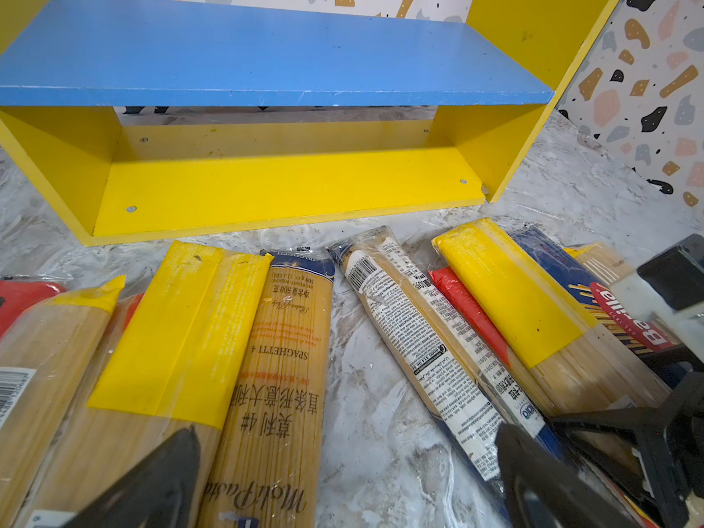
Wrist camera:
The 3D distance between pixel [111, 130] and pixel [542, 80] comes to 0.52 meters.
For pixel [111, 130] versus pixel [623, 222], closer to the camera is pixel [111, 130].
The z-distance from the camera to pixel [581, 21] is 0.30 meters.
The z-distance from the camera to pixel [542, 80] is 0.34 meters.
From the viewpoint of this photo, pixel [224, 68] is 0.26 meters away.
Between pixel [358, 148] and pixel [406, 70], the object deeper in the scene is pixel [358, 148].
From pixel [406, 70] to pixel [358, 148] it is 0.15 meters.
